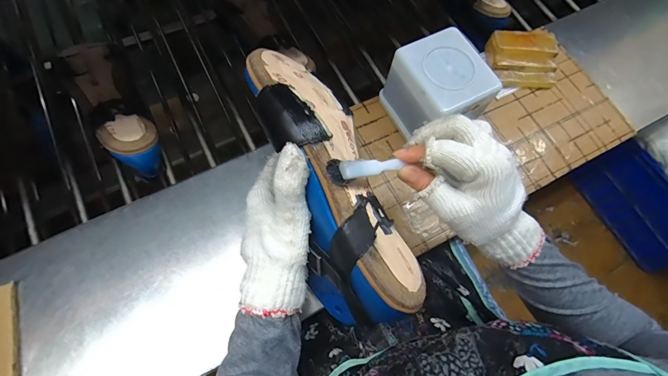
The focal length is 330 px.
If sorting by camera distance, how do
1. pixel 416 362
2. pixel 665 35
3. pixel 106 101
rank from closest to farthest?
pixel 416 362 < pixel 106 101 < pixel 665 35

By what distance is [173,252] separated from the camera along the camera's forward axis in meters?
0.419

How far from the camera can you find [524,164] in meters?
0.485

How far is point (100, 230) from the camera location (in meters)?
0.423

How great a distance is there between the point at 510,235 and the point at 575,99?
39.0 cm

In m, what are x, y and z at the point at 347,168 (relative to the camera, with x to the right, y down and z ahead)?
(0.010, -0.014, 0.237)

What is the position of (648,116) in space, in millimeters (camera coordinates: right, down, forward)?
(504, -114, 527)

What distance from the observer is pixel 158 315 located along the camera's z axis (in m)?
0.393

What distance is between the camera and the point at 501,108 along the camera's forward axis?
0.512m

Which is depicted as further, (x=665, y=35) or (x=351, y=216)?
(x=665, y=35)

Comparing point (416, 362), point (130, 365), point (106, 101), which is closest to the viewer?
point (416, 362)

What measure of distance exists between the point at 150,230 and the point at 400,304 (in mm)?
340

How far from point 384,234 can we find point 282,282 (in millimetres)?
91

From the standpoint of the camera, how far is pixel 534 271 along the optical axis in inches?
11.80

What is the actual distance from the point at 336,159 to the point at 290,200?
0.156 ft

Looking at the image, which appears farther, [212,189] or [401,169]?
[212,189]

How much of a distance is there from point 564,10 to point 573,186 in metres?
0.861

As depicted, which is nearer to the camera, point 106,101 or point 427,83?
point 427,83

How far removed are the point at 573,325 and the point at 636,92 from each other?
0.459 m

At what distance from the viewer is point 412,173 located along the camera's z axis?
277 millimetres

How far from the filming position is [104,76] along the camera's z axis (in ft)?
1.582

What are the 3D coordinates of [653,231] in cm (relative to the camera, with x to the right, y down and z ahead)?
(112.5, 15.5, 116.0)

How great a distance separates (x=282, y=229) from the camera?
0.854ft
